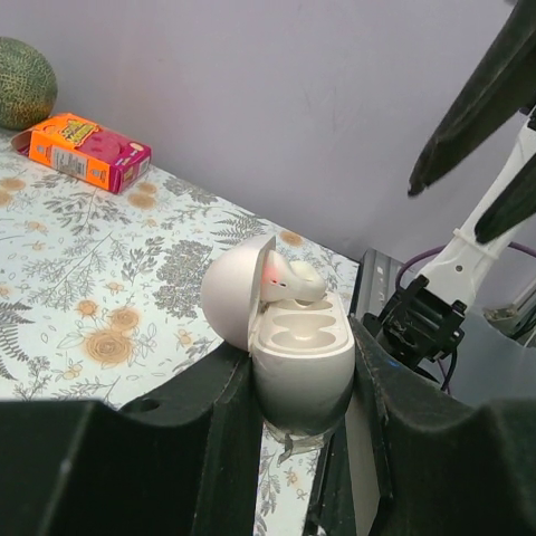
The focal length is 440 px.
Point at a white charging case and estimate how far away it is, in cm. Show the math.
Location: (299, 343)
Opposite edges: (236, 246), (339, 420)
Apparent span = sqrt((339 - 236)**2 + (420 - 246)**2) = 202 px
Actual span ~ 5.0 cm
Depth = focal length * actual span / apparent span = 440 * 5.0 / 202 = 10.9 cm
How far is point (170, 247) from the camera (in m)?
0.588
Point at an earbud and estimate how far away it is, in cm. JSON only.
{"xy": [287, 279], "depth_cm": 12.5}
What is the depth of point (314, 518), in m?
0.383
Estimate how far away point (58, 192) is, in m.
0.583
